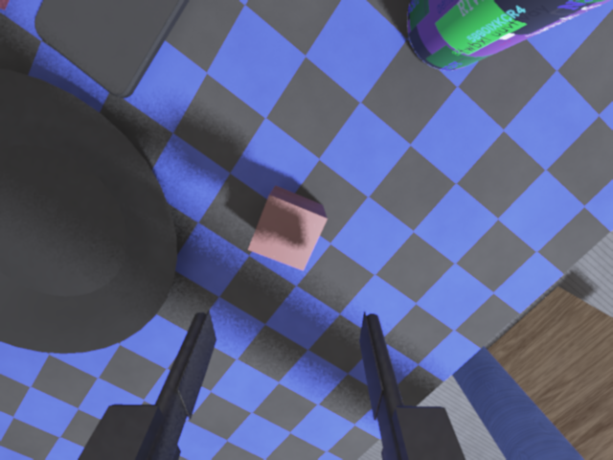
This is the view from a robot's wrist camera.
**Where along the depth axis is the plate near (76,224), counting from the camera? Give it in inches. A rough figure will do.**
9

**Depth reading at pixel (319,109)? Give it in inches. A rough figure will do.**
8

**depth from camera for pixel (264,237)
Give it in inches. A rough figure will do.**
8

